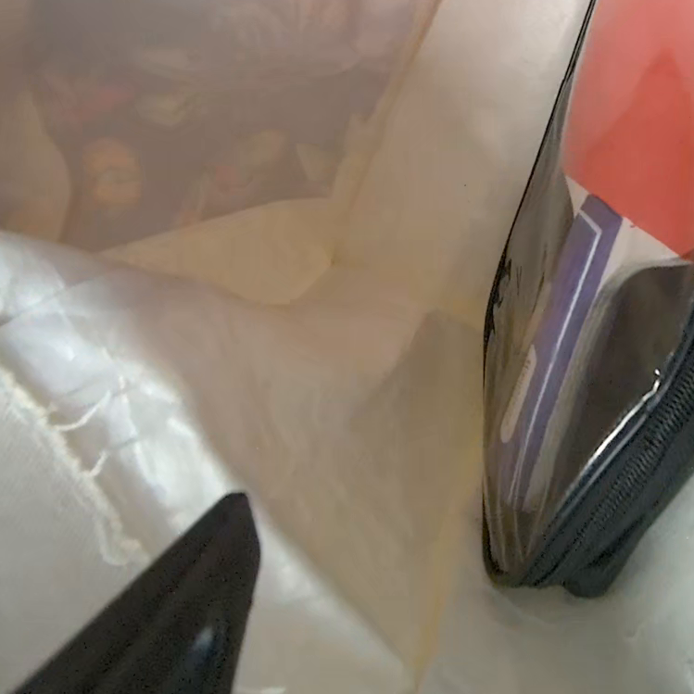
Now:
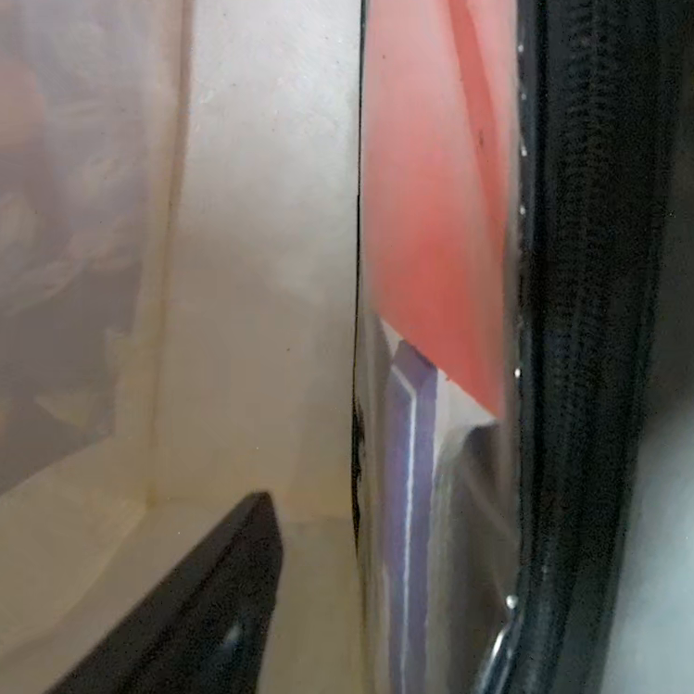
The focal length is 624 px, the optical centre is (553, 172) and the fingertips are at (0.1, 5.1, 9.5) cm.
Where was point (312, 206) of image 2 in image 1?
[519, 77]
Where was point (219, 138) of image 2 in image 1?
out of view
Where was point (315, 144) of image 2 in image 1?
[539, 26]
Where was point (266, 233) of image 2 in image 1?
[477, 86]
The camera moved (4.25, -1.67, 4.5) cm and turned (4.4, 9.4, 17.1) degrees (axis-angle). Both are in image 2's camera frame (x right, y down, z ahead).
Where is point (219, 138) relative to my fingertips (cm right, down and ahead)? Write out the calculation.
Same point in image 1: out of view, so can't triangulate
Depth by eye: about 30.1 cm
Right of the camera = (x - centre x) * depth / focal length = (219 - 553) * 30.1 / 624 = -16.1 cm
Down from the camera = (y - centre y) * depth / focal length = (138 - 172) * 30.1 / 624 = -1.6 cm
From the fingertips = (right, down, depth) - fingertips = (-16.1, -1.6, 30.1) - (0.1, 5.1, 9.5) = (-16.2, -6.7, 20.6) cm
Between the fingers? no
